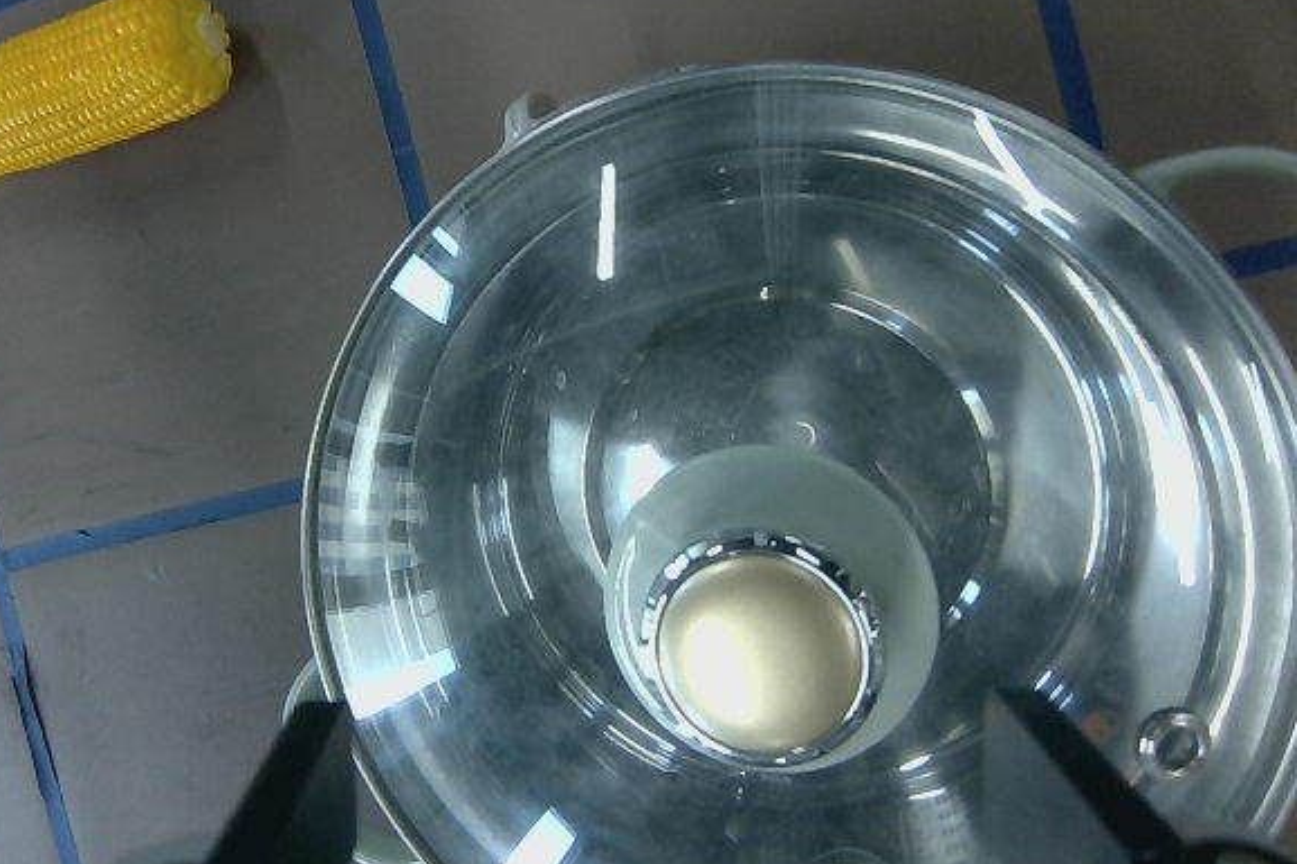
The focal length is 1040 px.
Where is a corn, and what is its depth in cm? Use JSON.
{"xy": [138, 61], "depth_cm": 38.4}
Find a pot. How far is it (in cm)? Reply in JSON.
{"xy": [795, 409], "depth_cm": 33.8}
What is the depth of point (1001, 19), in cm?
35.2
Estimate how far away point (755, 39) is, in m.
0.37
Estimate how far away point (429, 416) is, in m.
0.29
